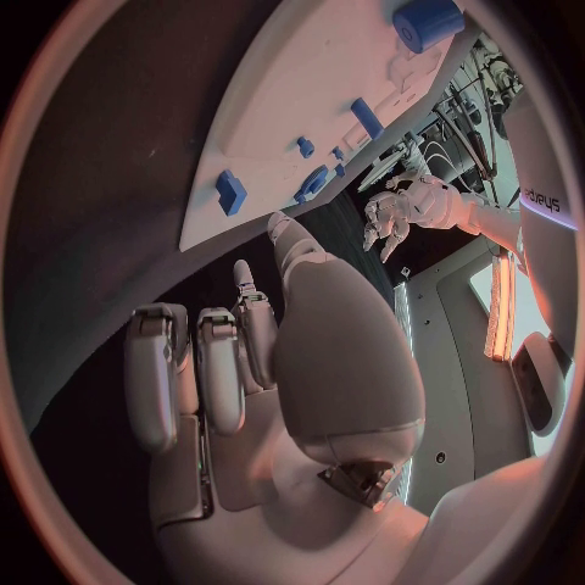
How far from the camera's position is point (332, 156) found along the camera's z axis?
0.767 feet

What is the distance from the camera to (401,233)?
336 millimetres

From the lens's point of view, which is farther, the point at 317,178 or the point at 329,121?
the point at 317,178

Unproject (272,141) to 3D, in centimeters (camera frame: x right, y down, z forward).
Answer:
(-1.2, -9.2, 10.6)

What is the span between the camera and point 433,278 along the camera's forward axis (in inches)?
75.31

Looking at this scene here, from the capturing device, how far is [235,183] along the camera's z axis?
113 millimetres

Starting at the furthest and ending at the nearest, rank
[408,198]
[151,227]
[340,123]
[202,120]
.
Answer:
[408,198], [340,123], [151,227], [202,120]

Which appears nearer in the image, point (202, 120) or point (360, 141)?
point (202, 120)

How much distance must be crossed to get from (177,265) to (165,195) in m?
0.115

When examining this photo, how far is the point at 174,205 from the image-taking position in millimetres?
107

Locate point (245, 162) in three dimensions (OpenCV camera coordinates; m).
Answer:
(-0.036, -0.089, 0.122)

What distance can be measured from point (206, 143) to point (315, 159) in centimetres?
16.4

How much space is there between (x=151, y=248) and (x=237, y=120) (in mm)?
118

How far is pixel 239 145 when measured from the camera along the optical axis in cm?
8.7

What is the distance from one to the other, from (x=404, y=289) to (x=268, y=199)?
2832mm

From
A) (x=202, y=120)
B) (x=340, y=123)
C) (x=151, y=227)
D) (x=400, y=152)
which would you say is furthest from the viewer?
(x=400, y=152)

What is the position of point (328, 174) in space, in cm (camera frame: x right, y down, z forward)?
(9.0, -20.7, 32.1)

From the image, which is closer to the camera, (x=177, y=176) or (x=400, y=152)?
(x=177, y=176)

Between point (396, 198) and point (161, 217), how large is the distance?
45.8cm

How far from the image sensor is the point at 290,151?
0.138 m

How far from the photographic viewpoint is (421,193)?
0.287 m

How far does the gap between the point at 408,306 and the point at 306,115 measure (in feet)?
8.515

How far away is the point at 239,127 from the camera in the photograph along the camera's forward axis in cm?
7.4
